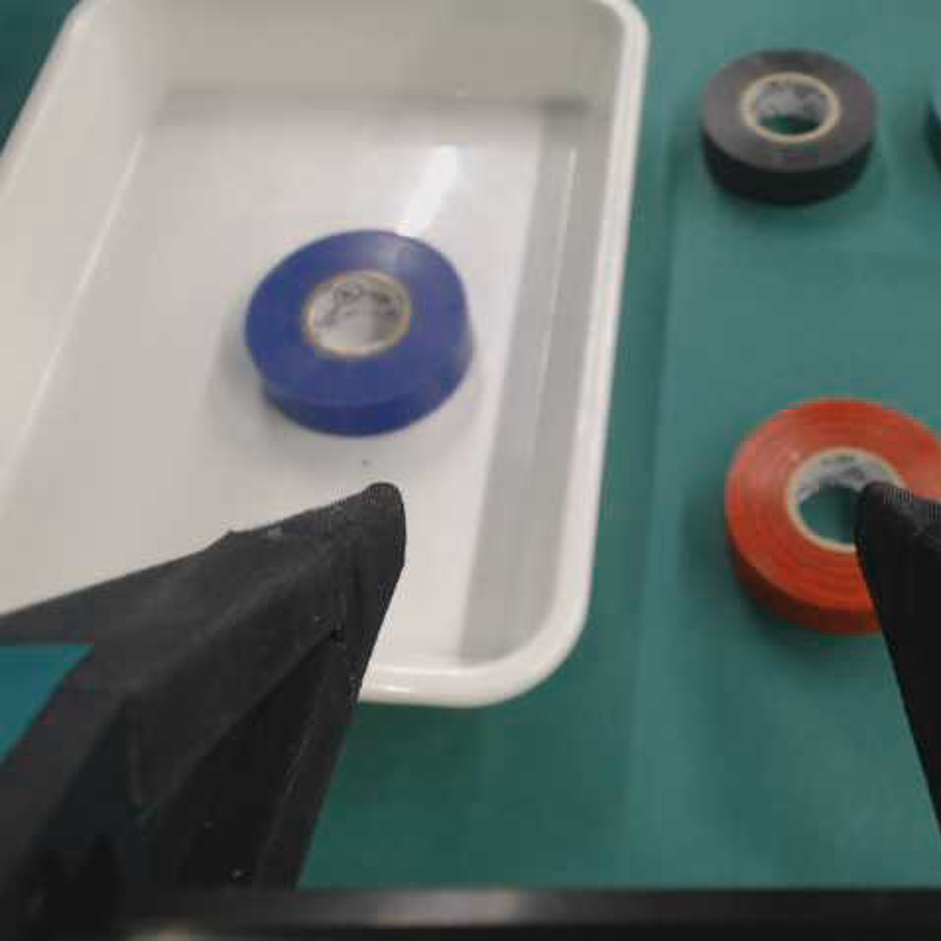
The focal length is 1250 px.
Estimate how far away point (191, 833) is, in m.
0.12
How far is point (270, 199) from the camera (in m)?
0.48
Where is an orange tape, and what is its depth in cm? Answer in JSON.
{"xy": [819, 443], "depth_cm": 39.2}
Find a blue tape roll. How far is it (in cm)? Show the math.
Location: (357, 325)
Opposite edges: (259, 367), (462, 299)
Apparent size = sqrt((462 - 259)**2 + (367 - 299)**2) = 214 px
Physical size ~ 7.0 cm
Distance = focal length * physical size / apparent size = 1250 * 7.0 / 214 = 40.9 cm
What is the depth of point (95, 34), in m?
0.47
